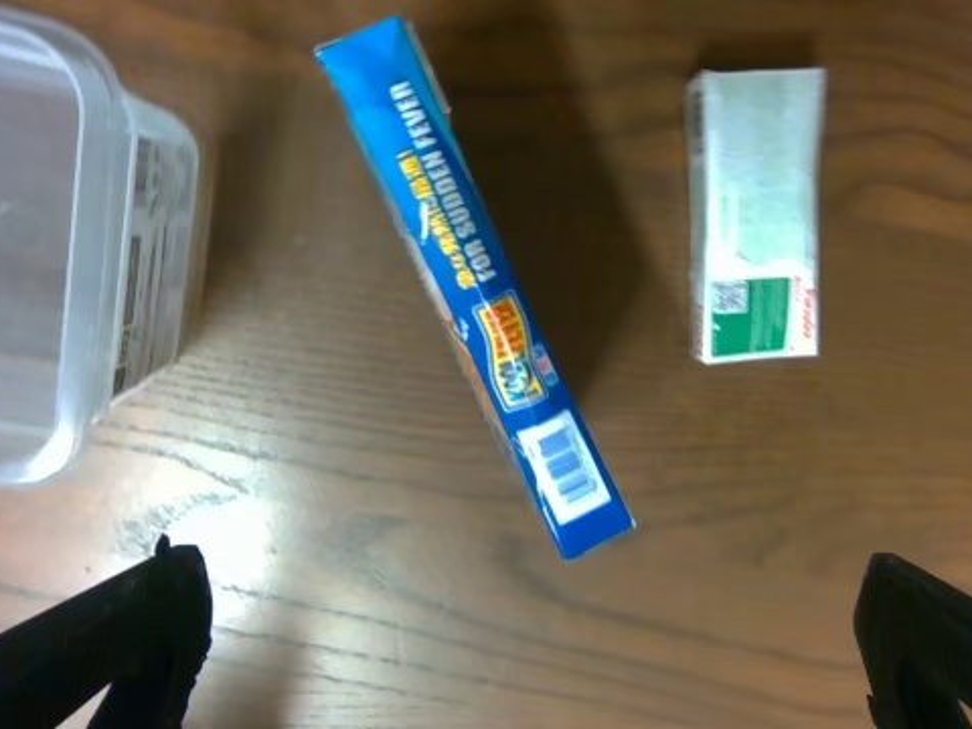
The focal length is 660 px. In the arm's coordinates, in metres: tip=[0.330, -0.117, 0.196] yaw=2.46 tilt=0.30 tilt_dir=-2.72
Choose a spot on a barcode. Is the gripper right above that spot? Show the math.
Barcode: pixel (565, 472)
Where the gripper would land: (481, 413)
Gap right in the picture: about 0.026 m
Gap up in the picture: about -0.018 m
Picture right, in the arm's axes = (cos(yaw), sin(yaw)) = (cos(2.46), sin(2.46)) = (-0.777, 0.630)
Picture up, in the arm's axes = (-sin(yaw), cos(yaw)) = (-0.630, -0.777)
Move = gap right * picture right + gap up * picture up = 0.026 * (-0.777, 0.630) + (-0.018) * (-0.630, -0.777) = (-0.009, 0.030) m
Goal = tip + move = (0.330, -0.117) + (-0.009, 0.030) = (0.321, -0.087) m
Length of the move = sqrt((-0.009)^2 + 0.030^2) = 0.031 m
Lined up (within 0.02 m)? 0.031 >= 0.02, so no
